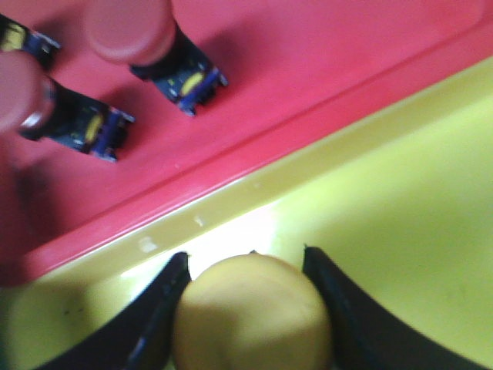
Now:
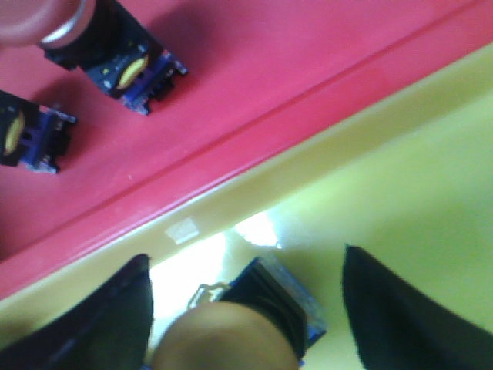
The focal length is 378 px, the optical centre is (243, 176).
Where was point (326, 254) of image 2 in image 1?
[336, 232]
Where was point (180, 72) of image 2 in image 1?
[223, 84]
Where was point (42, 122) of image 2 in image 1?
[110, 120]
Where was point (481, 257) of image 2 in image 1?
[458, 236]
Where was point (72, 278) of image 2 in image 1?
[132, 244]
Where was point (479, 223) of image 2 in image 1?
[457, 209]
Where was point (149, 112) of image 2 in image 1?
[195, 115]
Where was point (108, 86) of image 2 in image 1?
[175, 94]
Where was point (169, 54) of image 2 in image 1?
[217, 70]
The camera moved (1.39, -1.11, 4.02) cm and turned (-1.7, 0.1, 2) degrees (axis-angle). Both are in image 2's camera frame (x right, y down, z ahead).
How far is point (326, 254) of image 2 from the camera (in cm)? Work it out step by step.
Match in image 1: (336, 232)
Lens distortion: small
Without the rotation = (336, 232) rotated by (1.7, -0.1, -2) degrees = (337, 217)
Parallax in y = 217 - 254 = -37 px
Pixels from centre = 217 - 176 = 41 px
Depth = (focal length × move down - pixels from centre × move ahead) / parallax = (378 × (-1.11) - 41 × 4.02) / (-37) = (-419.58 - 164.82) / (-37) = -584.4 / (-37) = 15.8 cm
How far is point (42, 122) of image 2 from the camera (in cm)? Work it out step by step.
Match in image 1: (110, 120)
Lens distortion: small
Without the rotation = (110, 120) rotated by (1.7, -0.1, -2) degrees = (107, 113)
Parallax in x = 107 - 42 = 65 px
Pixels from centre = 107 - 243 = -136 px
Depth = (focal length × move right - pixels from centre × move ahead) / parallax = (378 × 1.39 - (-136) × 4.02) / 65 = (525.42 - (-546.72)) / 65 = 1072.14 / 65 = 16.5 cm
